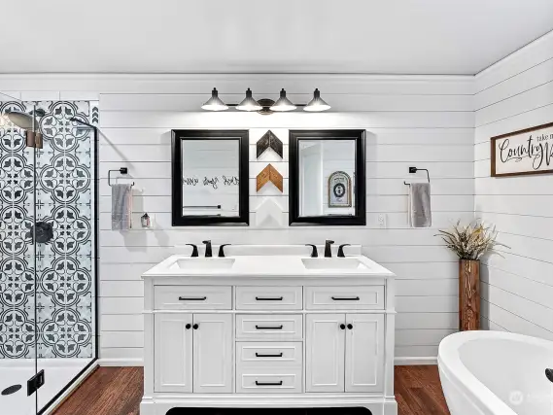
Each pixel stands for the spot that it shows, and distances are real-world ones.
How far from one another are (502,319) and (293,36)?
8.49 ft

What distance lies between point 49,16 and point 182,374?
233 centimetres

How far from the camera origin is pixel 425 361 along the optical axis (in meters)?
3.18

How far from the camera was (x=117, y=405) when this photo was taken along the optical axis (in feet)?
8.30

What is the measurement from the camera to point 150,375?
2383mm

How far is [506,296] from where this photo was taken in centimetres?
279

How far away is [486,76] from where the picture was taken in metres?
3.00

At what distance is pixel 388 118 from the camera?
3.14m

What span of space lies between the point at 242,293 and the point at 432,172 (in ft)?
6.33

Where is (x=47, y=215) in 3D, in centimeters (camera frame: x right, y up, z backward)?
(-166, -6, -264)

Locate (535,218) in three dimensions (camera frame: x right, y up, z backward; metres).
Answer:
(1.73, -0.07, -2.50)

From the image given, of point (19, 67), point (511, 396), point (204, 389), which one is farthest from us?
point (19, 67)

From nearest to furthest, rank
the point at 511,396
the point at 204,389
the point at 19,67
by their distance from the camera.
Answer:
the point at 511,396
the point at 204,389
the point at 19,67

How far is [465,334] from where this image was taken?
83.7 inches

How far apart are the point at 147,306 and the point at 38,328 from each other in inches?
34.6

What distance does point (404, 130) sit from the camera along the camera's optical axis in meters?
3.14

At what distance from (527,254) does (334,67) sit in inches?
77.2

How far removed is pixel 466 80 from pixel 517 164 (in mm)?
932

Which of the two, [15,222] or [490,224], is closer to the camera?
[15,222]

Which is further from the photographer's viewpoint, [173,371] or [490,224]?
[490,224]

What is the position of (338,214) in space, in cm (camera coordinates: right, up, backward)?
(53, -6, -313)

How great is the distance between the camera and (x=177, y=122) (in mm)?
3084

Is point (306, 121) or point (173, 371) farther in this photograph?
point (306, 121)
